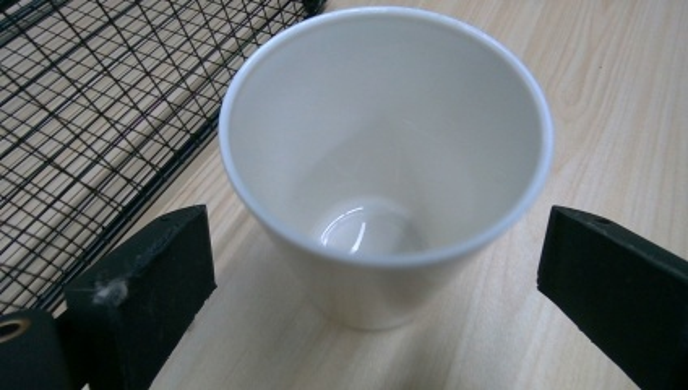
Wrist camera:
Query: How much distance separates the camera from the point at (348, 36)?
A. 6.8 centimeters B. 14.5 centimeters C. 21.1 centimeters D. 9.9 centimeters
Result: D. 9.9 centimeters
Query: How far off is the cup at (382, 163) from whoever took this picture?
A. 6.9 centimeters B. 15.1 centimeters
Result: B. 15.1 centimeters
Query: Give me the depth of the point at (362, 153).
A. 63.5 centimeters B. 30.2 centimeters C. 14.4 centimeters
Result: C. 14.4 centimeters
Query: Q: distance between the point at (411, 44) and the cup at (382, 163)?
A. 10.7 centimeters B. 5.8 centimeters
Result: B. 5.8 centimeters
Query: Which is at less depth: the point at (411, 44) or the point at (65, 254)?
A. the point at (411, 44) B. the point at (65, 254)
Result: A. the point at (411, 44)
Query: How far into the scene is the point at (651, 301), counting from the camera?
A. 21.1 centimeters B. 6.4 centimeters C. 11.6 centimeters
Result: B. 6.4 centimeters
